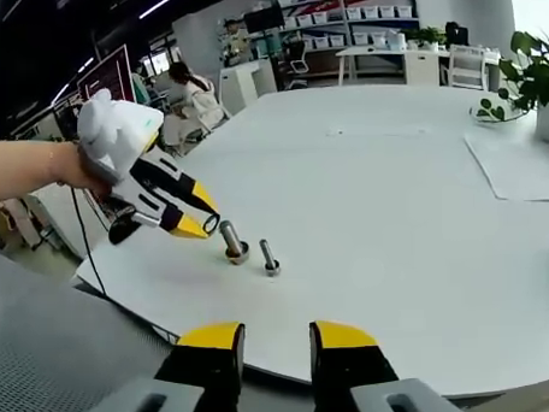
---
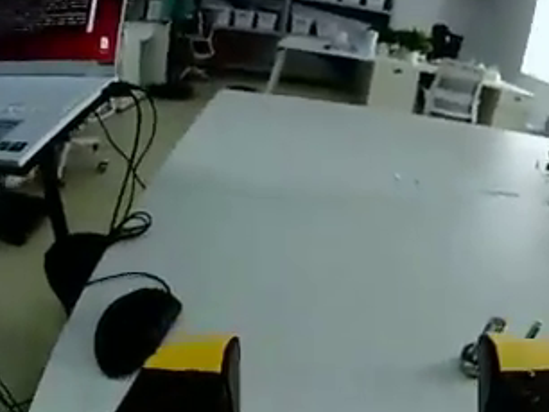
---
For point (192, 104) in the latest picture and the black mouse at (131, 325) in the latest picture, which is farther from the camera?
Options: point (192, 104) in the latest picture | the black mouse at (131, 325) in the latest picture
point (192, 104) in the latest picture
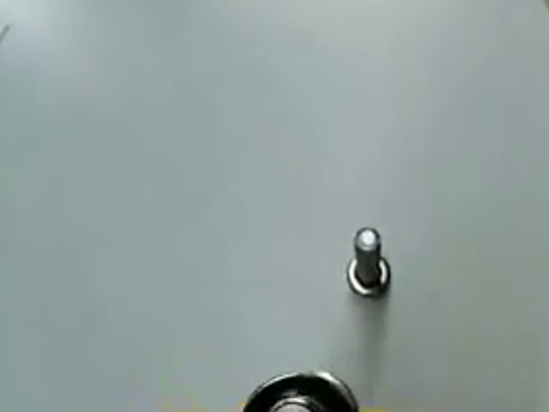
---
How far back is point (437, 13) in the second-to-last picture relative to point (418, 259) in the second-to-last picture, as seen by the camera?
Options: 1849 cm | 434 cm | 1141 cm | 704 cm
434 cm
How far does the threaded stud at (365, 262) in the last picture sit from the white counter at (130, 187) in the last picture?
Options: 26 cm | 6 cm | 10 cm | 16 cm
16 cm
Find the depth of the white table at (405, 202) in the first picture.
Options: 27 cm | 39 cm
39 cm
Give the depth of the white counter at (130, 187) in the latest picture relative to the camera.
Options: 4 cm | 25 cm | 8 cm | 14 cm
25 cm
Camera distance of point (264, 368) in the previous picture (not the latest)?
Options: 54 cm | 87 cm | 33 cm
33 cm
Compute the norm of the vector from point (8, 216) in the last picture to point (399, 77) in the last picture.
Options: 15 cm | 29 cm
29 cm
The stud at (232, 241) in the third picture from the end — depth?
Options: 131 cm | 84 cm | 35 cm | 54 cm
35 cm
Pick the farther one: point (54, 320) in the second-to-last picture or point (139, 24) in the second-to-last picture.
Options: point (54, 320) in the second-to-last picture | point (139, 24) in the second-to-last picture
point (139, 24) in the second-to-last picture
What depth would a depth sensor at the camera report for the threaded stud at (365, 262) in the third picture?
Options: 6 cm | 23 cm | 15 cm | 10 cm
15 cm
